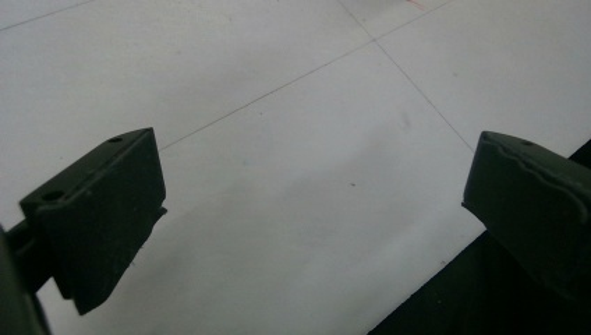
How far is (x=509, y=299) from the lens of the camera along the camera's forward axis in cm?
12.1

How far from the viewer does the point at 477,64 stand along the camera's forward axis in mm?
166

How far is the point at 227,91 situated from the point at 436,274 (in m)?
0.120

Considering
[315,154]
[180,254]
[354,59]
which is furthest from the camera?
[354,59]

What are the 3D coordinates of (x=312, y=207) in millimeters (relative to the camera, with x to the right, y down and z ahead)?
(7, 16, 126)

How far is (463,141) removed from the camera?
0.482 feet

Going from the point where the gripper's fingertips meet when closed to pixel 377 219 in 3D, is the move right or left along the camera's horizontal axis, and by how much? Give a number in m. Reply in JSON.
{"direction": "right", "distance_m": 0.029}

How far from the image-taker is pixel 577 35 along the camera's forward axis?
185mm

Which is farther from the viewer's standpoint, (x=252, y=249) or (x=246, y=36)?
(x=246, y=36)

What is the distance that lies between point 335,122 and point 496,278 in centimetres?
9.4

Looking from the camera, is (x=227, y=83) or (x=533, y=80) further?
(x=533, y=80)

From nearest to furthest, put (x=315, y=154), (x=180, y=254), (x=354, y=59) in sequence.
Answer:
(x=180, y=254) → (x=315, y=154) → (x=354, y=59)

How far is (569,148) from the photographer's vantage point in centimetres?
15.4

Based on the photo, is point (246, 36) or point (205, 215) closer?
point (205, 215)

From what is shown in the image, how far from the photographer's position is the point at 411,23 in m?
0.172

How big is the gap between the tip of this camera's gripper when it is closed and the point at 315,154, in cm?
2.7

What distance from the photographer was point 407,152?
141 millimetres

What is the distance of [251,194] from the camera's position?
0.124 metres

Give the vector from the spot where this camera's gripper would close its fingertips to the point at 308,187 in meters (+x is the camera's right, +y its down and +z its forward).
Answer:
(0.001, 0.013, 0.021)

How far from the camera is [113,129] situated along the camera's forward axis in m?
0.127

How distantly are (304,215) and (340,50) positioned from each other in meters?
0.090

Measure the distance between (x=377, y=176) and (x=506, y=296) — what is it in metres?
0.070

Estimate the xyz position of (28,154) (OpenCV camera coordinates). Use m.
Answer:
(-0.106, -0.005, 0.119)

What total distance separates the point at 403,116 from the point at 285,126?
59mm

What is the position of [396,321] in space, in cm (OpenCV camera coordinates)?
(3.8, 5.8, 11.3)

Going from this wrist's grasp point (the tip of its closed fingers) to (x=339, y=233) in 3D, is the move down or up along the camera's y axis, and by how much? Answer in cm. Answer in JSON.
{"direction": "down", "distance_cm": 3.1}

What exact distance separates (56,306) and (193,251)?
46 mm
